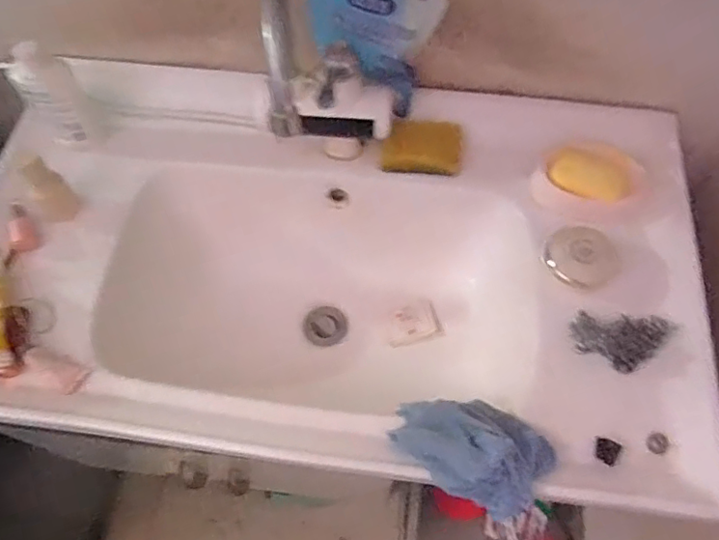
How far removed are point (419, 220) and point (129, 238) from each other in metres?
0.346

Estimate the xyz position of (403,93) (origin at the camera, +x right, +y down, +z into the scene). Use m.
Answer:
(0.051, -0.203, 0.659)

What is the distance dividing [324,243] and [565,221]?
0.957 ft

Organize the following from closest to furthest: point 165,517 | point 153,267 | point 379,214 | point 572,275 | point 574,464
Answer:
point 574,464
point 572,275
point 153,267
point 379,214
point 165,517

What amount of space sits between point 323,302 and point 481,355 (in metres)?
0.213

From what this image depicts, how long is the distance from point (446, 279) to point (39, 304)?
0.468 meters

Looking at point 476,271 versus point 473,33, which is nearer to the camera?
point 473,33

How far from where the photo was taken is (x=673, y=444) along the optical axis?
20.40 inches

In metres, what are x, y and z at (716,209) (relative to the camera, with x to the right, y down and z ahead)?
(0.439, -0.073, 0.696)

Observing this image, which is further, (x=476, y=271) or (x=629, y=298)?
(x=476, y=271)

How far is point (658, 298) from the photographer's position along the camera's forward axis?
59.0 cm

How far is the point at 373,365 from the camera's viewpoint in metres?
0.724

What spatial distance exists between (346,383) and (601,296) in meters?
0.327

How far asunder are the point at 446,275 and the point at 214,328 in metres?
0.299

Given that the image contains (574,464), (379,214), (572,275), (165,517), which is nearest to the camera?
(574,464)

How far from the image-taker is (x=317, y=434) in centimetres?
54.8

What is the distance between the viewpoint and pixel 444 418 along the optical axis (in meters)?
0.494

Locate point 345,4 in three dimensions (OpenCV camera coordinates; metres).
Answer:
(-0.015, -0.271, 0.591)

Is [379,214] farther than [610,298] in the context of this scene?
Yes

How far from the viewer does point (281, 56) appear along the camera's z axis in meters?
0.442

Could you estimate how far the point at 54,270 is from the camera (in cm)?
60.8

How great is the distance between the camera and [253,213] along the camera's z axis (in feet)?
2.302

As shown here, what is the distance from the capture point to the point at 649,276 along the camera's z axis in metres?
0.602
